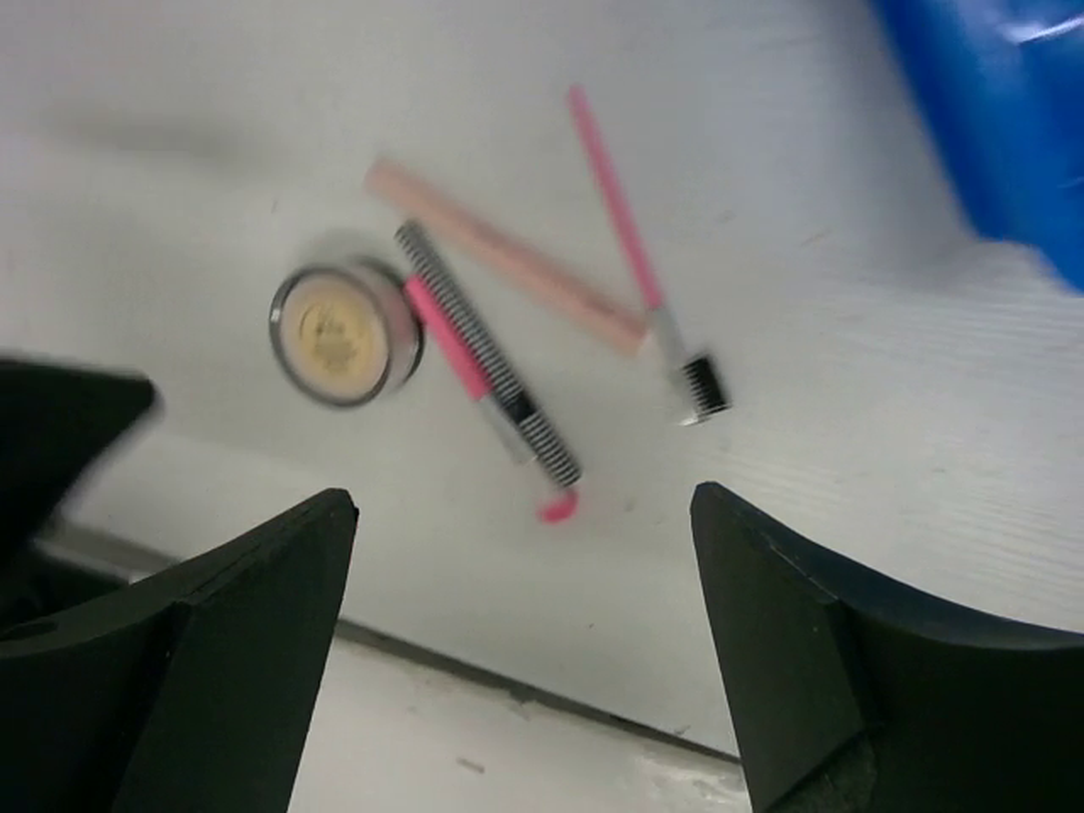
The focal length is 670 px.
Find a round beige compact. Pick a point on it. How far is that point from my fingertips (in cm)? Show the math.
Where the fingertips would meet: at (521, 498), depth ~ 14.9 cm
Round beige compact: at (344, 326), depth ~ 27.7 cm
Forward = object depth - fingertip depth = 27.7 - 14.9 = 12.8 cm
Right of the fingertips ~ -7.8 cm
Down from the fingertips ~ -5.5 cm
Total distance = sqrt(forward**2 + right**2 + down**2) = sqrt(12.8**2 + (-7.8)**2 + (-5.5)**2) = 16.0 cm
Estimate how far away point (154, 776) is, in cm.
7.4
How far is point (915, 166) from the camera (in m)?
0.22
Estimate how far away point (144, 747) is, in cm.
7.1
